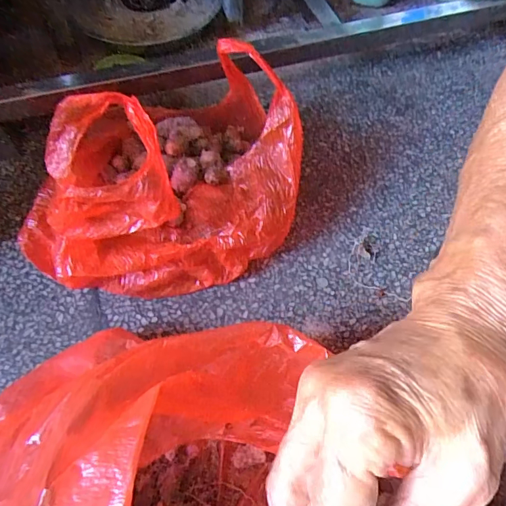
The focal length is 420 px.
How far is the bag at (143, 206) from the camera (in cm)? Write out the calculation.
Endpoints: (27, 215), (295, 215)
Actual size ≈ 23.4 cm
Size in pixels = 295 - 27 = 268 px
Distance from the camera = focal length * actual size / size in pixels = 420 * 23.4 / 268 = 36.7 cm
